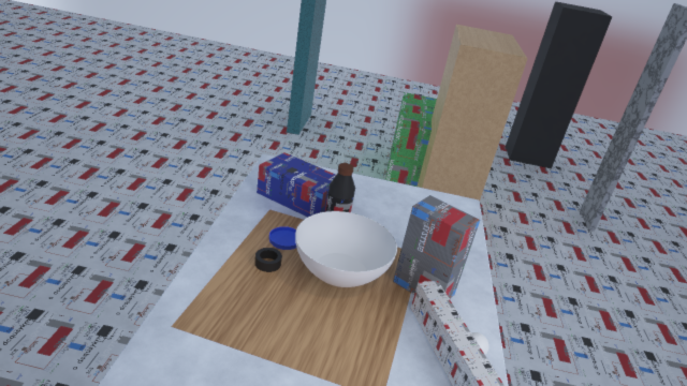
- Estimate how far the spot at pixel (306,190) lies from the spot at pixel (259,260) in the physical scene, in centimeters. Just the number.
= 21.0
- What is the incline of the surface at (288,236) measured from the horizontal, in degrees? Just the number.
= 2
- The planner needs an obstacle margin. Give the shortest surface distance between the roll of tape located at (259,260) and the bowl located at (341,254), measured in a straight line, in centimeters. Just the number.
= 3.7
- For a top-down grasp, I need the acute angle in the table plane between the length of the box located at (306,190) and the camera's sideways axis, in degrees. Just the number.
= 31
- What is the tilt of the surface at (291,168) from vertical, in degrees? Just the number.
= 90
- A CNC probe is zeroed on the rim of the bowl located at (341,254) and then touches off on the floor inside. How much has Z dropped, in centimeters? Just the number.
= 6.8
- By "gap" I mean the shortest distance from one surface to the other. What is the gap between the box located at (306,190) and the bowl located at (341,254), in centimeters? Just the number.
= 7.3
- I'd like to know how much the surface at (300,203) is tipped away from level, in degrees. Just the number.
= 90
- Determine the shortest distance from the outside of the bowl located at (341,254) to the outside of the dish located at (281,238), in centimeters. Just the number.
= 3.7
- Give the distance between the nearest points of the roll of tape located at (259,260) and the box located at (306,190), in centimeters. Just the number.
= 15.5
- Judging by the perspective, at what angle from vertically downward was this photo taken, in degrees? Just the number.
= 61
